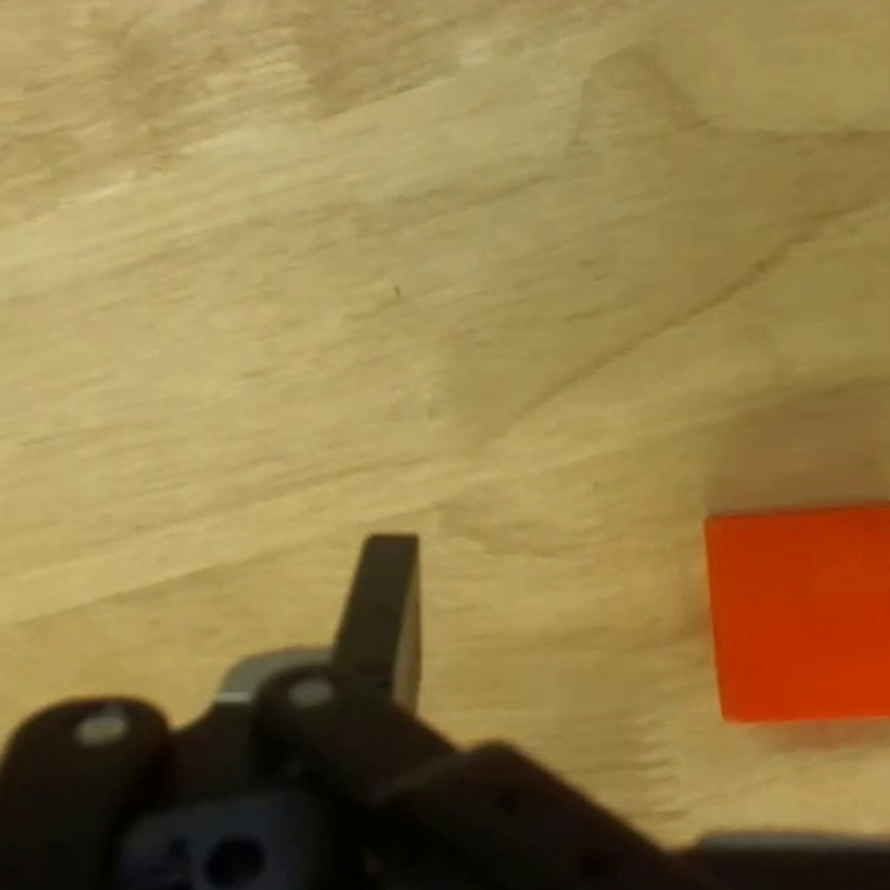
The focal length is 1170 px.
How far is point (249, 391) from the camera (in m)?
0.226
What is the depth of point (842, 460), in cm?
20.7
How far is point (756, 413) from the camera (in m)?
0.210
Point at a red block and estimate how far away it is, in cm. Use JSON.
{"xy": [823, 614], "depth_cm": 17.7}
